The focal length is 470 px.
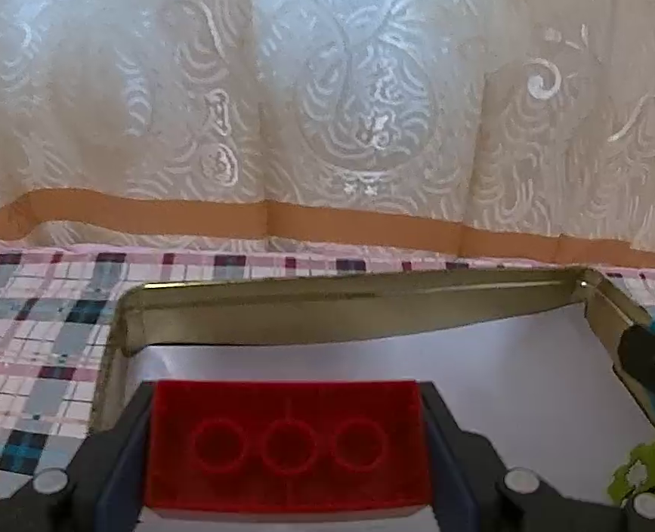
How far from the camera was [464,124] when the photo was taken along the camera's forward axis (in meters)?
0.302

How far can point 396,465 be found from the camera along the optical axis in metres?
0.099

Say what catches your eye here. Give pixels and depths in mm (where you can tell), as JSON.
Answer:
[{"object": "red brick", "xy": [288, 456], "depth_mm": 97}, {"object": "gold-rimmed tray", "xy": [345, 290], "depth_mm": 240}, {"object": "lace curtain", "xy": [224, 22]}]

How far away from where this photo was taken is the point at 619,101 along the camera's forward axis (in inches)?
11.50

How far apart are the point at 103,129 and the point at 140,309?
15.5cm

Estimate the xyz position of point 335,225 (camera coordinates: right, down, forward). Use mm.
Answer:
(6, -30, 348)

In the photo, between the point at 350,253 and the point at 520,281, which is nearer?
the point at 520,281

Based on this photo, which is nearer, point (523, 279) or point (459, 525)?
point (459, 525)

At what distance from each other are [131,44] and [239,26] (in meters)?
0.070

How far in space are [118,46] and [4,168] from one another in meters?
0.136

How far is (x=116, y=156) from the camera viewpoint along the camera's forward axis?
11.67 inches

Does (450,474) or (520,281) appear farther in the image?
(520,281)

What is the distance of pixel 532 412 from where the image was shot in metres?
0.223

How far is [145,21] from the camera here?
23.8 centimetres

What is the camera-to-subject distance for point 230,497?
8.9 centimetres

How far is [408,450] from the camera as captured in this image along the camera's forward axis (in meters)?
0.101

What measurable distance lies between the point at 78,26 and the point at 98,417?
254 mm

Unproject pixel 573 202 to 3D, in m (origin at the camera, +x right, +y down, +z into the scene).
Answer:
(0.207, -0.053, 0.346)
